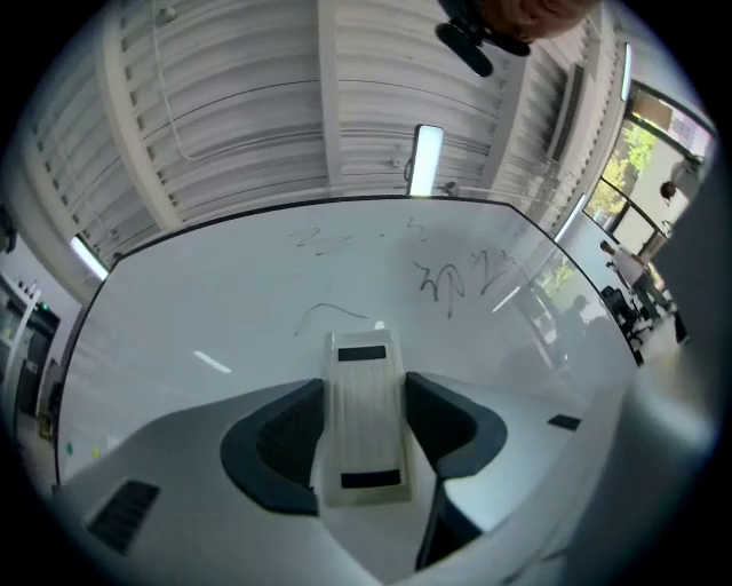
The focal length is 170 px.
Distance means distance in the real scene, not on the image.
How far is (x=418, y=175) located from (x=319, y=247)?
1.242m

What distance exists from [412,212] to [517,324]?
0.899 feet

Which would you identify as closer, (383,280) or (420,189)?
(383,280)

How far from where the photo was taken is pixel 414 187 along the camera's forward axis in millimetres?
1169

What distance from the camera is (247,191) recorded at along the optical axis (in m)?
1.195

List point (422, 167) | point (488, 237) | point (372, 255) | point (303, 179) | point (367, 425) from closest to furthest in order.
point (367, 425), point (372, 255), point (488, 237), point (422, 167), point (303, 179)

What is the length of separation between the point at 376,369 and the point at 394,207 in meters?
0.323

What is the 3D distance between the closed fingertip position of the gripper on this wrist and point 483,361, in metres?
0.099

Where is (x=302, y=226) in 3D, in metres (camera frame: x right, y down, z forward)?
(-0.106, -0.106, 0.272)

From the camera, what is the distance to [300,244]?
0.758ft

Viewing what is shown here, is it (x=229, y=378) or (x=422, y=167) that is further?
(x=422, y=167)

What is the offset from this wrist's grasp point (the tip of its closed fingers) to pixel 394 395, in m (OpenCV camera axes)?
(0.010, 0.012, -0.015)

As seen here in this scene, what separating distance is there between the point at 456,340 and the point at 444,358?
0.021 meters

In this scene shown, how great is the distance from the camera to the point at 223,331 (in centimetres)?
14.8

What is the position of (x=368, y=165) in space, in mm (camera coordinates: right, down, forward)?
(31, -1087, 1325)

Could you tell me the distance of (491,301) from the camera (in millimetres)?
184

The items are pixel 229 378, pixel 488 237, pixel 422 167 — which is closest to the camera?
pixel 229 378

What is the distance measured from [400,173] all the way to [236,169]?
56.81 inches

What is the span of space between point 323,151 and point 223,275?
4.735ft

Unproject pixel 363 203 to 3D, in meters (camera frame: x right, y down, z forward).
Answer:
(-0.004, -0.179, 0.337)

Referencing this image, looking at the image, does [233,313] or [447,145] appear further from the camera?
[447,145]

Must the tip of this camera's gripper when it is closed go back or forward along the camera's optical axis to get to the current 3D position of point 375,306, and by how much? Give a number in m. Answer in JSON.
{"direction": "forward", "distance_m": 0.040}

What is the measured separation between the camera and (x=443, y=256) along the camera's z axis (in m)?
0.244

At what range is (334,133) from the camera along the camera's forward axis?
3.087 feet

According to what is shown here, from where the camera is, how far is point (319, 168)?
4.080 ft

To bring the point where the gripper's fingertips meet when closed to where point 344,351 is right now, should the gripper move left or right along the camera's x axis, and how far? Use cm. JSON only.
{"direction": "left", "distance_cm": 2.1}

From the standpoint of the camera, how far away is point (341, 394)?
95 mm
